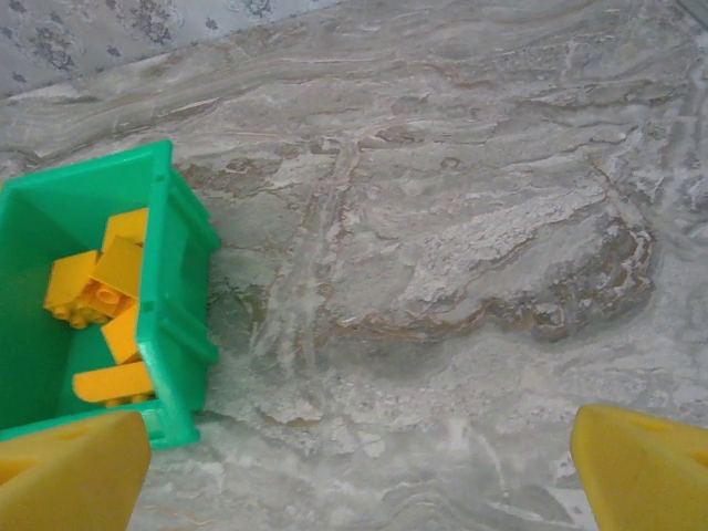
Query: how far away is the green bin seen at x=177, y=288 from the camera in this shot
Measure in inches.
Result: It's 9.9 inches away.
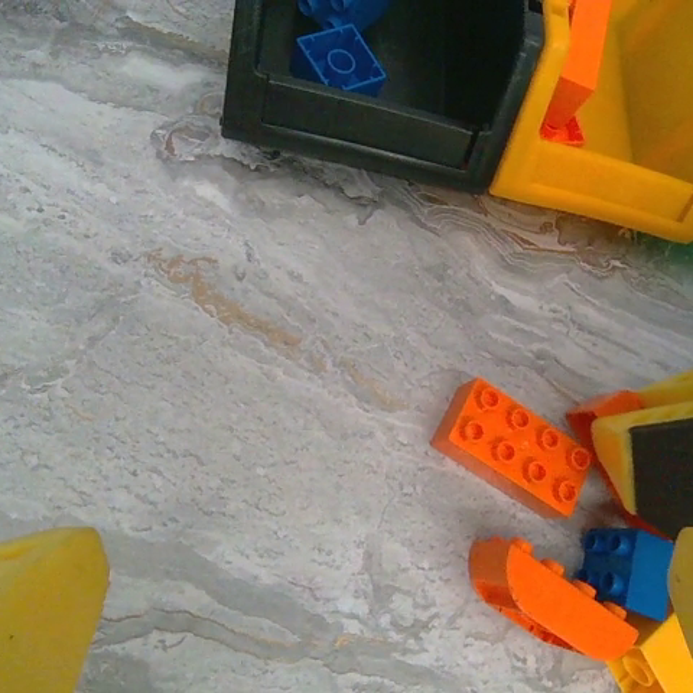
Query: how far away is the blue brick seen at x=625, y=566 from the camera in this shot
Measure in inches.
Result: It's 9.0 inches away.
